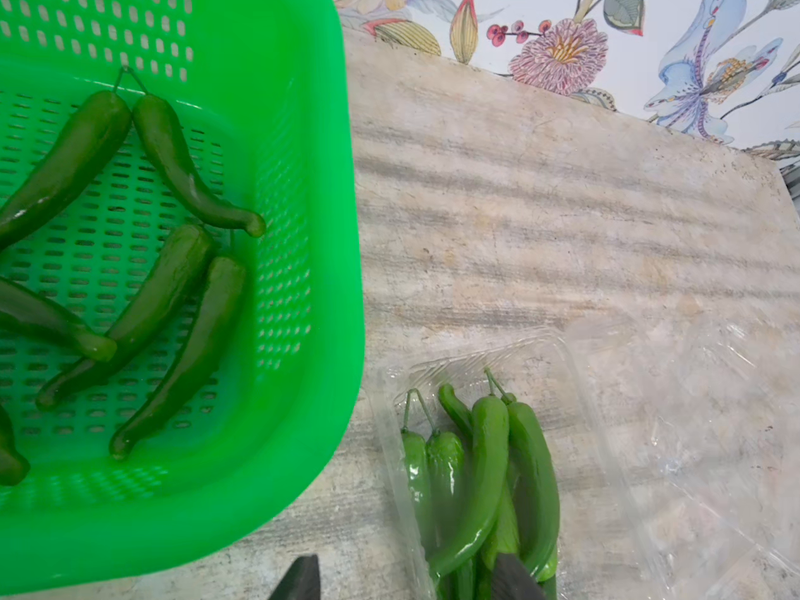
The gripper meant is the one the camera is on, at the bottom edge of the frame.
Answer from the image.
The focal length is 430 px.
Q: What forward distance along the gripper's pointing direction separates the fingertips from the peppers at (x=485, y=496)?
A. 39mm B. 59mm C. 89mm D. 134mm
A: C
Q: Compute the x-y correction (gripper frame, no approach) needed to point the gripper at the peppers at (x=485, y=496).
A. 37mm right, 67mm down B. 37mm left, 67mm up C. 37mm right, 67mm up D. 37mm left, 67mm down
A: A
